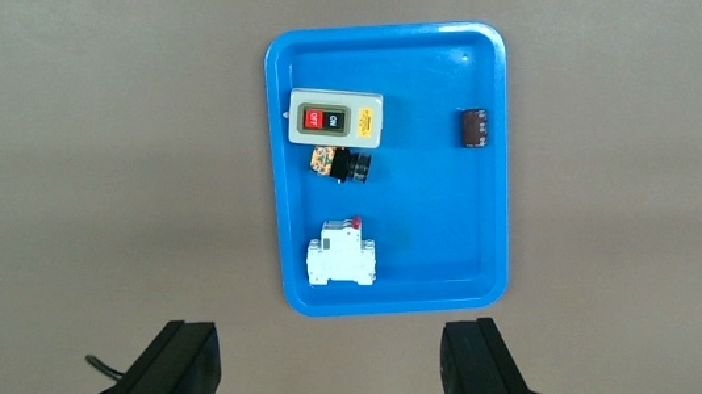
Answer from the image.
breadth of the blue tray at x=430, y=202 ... 26.3 cm
